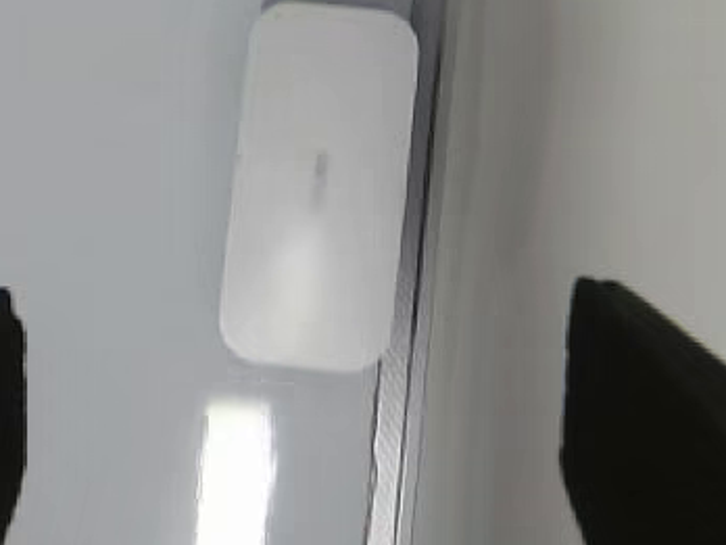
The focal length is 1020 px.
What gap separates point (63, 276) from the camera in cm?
38.4

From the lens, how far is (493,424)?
0.398 m

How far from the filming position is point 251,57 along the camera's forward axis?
37.4 centimetres

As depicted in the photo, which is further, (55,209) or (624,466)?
(55,209)

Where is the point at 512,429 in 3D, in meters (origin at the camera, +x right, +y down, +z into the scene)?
(0.055, 0.058, 0.398)

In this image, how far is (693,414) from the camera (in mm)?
93

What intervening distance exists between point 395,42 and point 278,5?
0.046 m

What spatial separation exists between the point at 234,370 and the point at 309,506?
57 mm

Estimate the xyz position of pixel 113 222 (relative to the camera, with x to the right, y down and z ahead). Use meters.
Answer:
(-0.094, -0.019, 0.383)

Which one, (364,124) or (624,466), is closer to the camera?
(624,466)

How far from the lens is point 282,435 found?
0.391 m

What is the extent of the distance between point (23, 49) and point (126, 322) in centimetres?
11.1

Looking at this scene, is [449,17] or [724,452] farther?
[449,17]

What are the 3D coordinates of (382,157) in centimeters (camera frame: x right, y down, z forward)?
(0.7, -4.2, 37.5)

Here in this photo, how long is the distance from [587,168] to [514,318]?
0.063m

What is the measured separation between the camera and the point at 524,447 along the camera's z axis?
1.310ft

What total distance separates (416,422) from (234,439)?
0.222 feet

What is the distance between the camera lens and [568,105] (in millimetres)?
390

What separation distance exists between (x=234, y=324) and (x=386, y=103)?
0.327 feet

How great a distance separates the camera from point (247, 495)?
39.2 centimetres

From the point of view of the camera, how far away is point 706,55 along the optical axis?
0.390 metres
